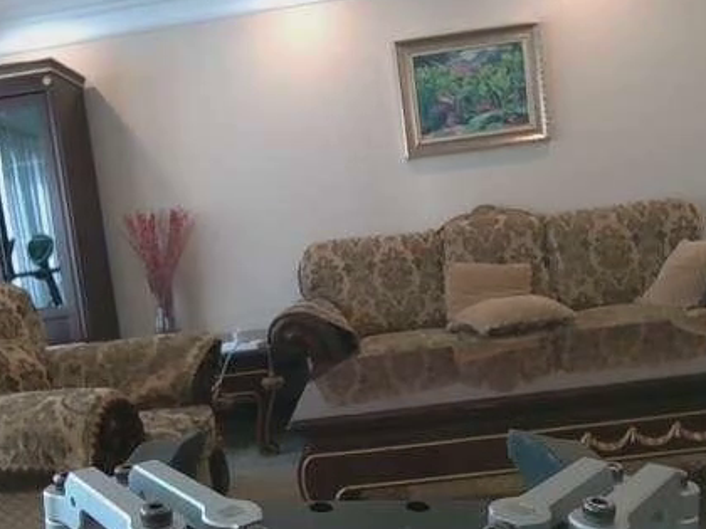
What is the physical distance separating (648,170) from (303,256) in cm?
196.5

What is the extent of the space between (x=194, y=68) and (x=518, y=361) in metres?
2.671

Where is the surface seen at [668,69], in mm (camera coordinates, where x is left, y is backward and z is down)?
(-1720, -3743, -1065)

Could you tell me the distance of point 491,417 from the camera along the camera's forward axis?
1.651m

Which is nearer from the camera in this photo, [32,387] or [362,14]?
[32,387]

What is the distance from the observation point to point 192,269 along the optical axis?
12.552ft

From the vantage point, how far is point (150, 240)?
3616 millimetres

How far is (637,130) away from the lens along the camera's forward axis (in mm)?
3755

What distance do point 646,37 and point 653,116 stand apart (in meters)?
0.430

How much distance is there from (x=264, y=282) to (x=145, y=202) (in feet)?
2.766

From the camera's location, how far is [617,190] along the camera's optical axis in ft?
12.356

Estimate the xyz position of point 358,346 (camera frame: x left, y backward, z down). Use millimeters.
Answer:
(-23, -3061, 383)

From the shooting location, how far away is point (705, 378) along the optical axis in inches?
64.07

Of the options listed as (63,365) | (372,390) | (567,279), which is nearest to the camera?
(372,390)

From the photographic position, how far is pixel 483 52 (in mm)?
3746

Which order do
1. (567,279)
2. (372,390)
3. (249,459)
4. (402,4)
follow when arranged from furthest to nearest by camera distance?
1. (402,4)
2. (567,279)
3. (249,459)
4. (372,390)

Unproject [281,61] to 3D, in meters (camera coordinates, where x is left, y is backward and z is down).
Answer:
(0.411, -3.792, -1.153)

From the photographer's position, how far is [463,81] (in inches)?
147.98

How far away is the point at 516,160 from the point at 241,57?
65.48 inches

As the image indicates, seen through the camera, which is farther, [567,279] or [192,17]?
[192,17]

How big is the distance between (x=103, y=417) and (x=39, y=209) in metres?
2.396

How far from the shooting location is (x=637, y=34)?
3.742m

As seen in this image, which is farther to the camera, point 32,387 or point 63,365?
point 63,365
